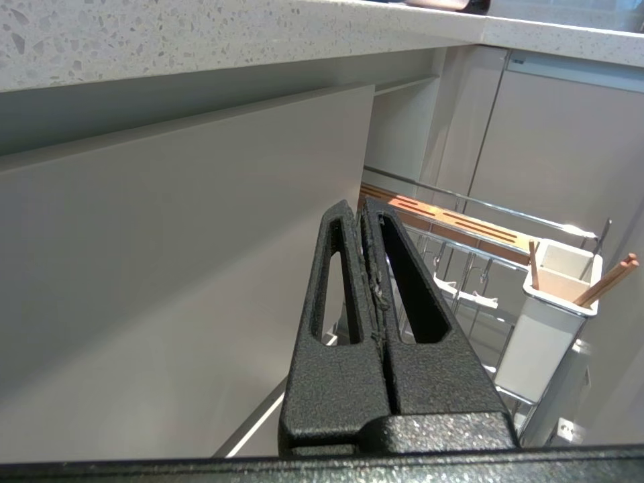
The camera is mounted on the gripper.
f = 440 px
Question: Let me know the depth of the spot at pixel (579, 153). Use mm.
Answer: 707mm

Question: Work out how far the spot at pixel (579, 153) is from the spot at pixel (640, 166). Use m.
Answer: 0.086m

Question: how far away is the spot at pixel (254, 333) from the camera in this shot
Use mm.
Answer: 411mm

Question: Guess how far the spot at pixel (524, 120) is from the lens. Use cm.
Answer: 72.8cm

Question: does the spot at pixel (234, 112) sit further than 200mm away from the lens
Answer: Yes

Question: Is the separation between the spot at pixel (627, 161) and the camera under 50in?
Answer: Yes

